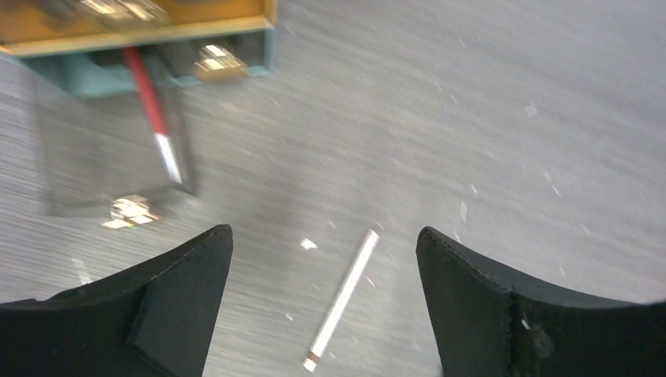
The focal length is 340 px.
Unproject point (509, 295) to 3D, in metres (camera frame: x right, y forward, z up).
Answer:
(0.040, 0.075, -0.023)

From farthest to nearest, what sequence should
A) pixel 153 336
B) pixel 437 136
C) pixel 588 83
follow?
pixel 588 83, pixel 437 136, pixel 153 336

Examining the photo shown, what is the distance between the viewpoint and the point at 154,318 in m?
0.084

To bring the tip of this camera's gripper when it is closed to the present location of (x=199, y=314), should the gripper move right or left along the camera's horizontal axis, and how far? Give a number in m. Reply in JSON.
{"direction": "left", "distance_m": 0.040}

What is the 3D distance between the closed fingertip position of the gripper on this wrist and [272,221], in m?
0.152

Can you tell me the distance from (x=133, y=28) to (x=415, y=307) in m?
0.298

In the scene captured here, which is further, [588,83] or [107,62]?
[588,83]

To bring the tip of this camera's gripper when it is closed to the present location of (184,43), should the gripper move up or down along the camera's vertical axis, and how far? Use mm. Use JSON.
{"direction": "up", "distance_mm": 123}

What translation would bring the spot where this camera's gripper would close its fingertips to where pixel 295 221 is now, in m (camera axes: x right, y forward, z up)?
(-0.026, 0.148, -0.007)

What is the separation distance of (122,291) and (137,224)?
8.67 inches

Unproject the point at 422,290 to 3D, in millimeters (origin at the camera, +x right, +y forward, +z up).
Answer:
(86, 311, -90)

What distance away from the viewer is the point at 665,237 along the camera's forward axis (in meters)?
0.365

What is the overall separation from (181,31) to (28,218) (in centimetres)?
19.1

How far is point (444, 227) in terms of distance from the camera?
0.322m

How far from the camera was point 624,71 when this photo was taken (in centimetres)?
38.0

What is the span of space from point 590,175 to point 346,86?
27.7cm

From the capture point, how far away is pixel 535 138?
352mm

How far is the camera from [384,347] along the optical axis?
0.981 feet

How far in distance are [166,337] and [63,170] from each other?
25.1 centimetres

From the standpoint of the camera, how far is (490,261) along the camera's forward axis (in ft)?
0.329

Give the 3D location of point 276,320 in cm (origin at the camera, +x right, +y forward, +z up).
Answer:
(-4.4, 28.5, -10.7)

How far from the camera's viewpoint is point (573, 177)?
0.355m

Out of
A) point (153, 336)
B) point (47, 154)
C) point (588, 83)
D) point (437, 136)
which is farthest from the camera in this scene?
point (588, 83)

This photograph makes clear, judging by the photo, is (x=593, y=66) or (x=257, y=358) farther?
(x=593, y=66)

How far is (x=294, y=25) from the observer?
318 mm

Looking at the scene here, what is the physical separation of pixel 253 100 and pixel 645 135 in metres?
0.427
